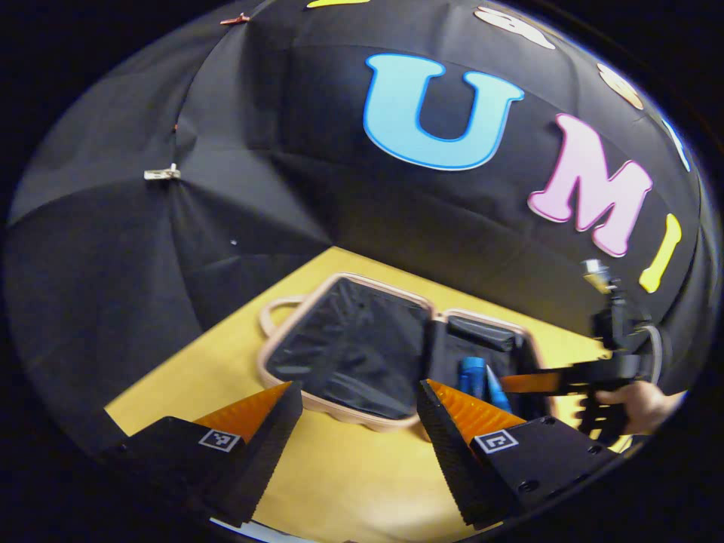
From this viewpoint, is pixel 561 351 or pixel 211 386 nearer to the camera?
pixel 211 386

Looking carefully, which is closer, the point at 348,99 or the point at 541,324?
the point at 348,99

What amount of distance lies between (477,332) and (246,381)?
0.45 metres

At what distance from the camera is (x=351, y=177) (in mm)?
558

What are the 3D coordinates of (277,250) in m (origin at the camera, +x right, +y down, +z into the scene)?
(-0.263, -0.077, 0.730)

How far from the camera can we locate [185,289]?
56.7 cm

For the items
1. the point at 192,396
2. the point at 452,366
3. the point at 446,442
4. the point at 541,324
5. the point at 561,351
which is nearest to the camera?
the point at 446,442

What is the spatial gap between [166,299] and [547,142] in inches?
39.56

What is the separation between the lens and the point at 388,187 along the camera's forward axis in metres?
0.54

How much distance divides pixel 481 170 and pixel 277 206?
546 millimetres

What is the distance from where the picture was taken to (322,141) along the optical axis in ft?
1.68

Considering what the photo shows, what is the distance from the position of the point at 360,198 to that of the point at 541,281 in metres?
0.55

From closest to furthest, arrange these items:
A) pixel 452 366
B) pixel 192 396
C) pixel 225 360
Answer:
pixel 192 396 → pixel 225 360 → pixel 452 366

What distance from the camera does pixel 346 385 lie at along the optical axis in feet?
0.97

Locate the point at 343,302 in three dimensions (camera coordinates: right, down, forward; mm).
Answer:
(-36, 66, 462)

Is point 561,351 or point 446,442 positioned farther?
point 561,351

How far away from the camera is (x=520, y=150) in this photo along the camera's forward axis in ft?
1.20

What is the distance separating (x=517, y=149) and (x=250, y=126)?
0.67 metres

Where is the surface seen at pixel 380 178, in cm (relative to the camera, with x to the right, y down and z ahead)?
(4.2, -24.6, 53.2)

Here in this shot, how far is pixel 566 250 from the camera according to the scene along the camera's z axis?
1.467 ft

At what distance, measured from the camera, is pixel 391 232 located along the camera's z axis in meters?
0.64

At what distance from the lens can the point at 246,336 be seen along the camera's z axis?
380 mm

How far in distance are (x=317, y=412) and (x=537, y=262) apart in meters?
0.61
